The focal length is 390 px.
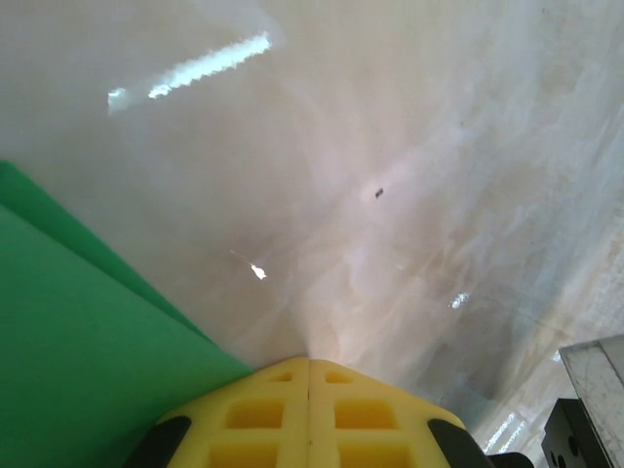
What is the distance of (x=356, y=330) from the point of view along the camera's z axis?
10.2 centimetres

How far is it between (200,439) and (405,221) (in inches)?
2.69

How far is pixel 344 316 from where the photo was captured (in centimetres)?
9.7

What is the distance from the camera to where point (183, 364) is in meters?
0.071

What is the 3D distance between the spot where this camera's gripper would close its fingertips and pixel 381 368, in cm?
3.2

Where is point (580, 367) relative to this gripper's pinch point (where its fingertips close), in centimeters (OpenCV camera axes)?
(6.7, -0.2, 0.0)

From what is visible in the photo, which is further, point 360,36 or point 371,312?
point 371,312

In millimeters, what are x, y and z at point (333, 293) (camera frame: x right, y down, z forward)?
(7, 13, 92)

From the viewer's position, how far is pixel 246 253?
73 mm

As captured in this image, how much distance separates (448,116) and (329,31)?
43 mm

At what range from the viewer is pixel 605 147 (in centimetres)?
17.3

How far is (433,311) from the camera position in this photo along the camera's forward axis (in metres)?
0.123

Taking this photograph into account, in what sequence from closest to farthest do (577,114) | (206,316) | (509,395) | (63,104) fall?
(63,104) < (206,316) < (577,114) < (509,395)

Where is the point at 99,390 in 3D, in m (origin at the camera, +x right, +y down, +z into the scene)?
(-0.034, 0.026, 0.063)

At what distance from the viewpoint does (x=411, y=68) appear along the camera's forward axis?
0.083 metres

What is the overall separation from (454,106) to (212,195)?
0.222 ft

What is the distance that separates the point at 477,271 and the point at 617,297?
0.786ft

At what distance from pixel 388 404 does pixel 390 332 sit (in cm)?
4.4

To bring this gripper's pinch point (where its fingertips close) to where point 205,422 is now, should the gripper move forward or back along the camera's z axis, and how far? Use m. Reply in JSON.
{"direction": "back", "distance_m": 0.031}

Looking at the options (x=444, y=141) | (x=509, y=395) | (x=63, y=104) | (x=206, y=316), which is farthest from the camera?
(x=509, y=395)

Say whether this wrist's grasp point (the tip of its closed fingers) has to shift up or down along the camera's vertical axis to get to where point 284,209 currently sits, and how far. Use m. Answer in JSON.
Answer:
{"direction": "up", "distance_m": 0.040}

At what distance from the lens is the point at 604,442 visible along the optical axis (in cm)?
8.2

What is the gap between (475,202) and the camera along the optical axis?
11.8 cm

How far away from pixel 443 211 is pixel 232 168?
67 millimetres

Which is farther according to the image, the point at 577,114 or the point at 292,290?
the point at 577,114

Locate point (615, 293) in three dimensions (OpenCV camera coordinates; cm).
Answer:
(22.9, 4.2, 28.0)

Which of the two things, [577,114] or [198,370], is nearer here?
[198,370]
